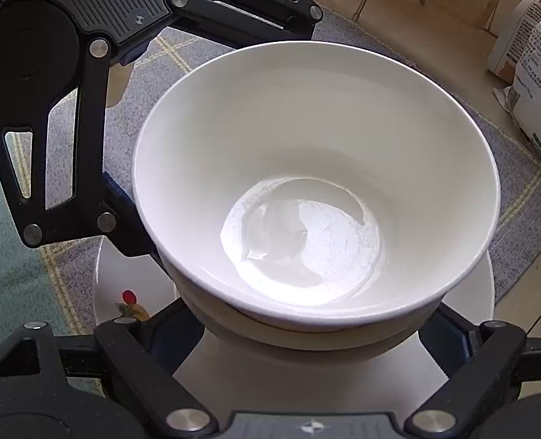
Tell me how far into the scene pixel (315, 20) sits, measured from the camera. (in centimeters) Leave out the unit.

18.6

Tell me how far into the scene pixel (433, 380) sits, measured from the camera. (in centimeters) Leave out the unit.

18.0

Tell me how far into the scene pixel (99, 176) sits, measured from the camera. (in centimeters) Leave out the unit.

14.0

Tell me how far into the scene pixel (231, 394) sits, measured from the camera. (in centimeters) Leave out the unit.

17.3

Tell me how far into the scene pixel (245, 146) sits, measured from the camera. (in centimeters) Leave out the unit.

14.6

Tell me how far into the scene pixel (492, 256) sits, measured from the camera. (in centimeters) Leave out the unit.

22.6

